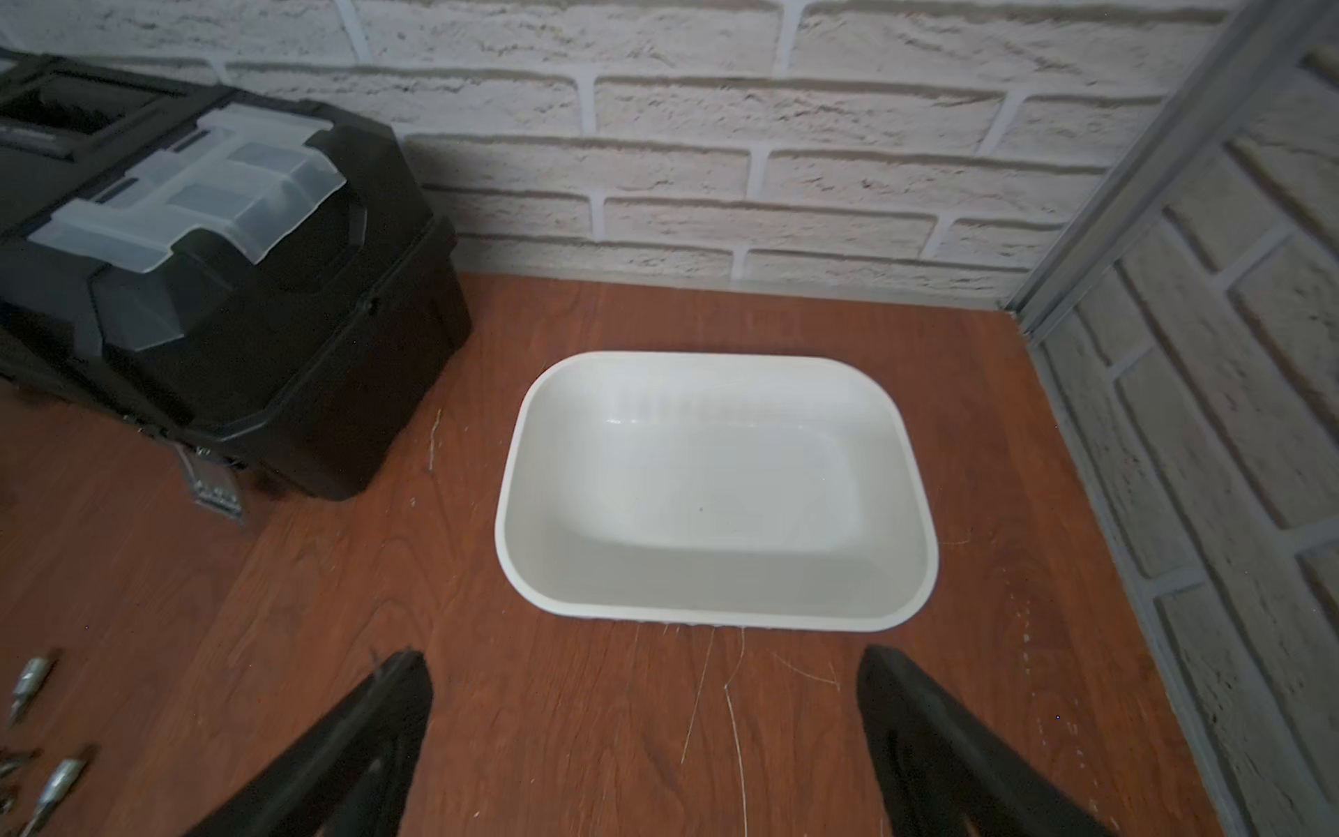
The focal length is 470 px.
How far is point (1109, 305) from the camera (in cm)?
38.9
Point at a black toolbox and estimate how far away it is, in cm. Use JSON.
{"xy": [230, 289], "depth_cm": 22.8}
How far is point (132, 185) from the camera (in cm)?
25.3
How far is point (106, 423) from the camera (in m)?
0.382
